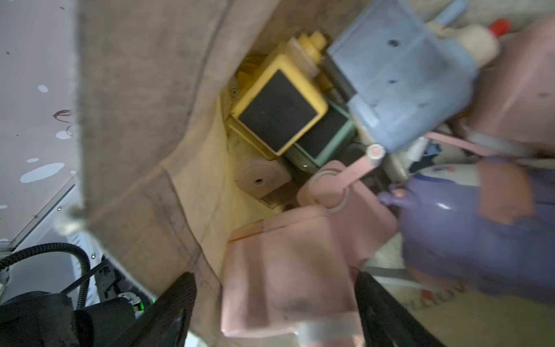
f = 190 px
| the surface at [310, 162] camera range | 17.6 centimetres |
| greater camera distance (the surface at [374, 129], the surface at [343, 308]) | the surface at [374, 129] |
| the surface at [135, 229] z distance from camera | 6.9 centimetres |
